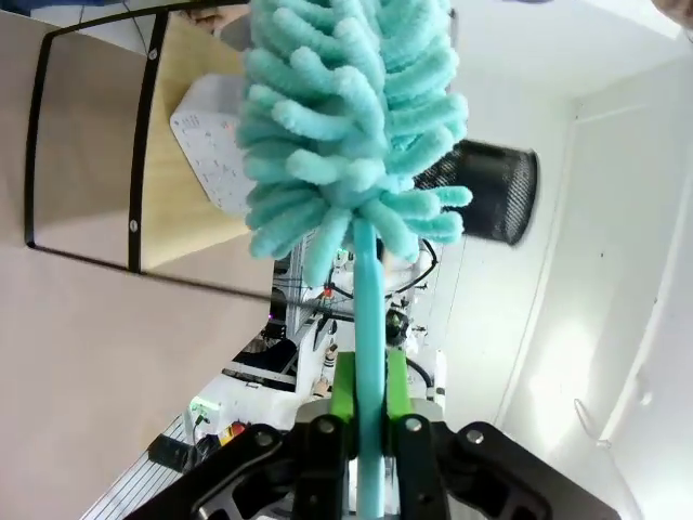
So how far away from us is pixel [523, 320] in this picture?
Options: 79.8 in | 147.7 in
147.7 in
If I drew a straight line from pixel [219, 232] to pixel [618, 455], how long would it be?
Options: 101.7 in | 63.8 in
101.7 in
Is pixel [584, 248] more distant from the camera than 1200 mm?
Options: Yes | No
Yes
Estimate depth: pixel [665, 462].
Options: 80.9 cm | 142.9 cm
142.9 cm
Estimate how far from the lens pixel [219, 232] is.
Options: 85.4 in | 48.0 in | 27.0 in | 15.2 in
15.2 in
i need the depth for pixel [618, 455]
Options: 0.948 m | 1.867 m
1.867 m
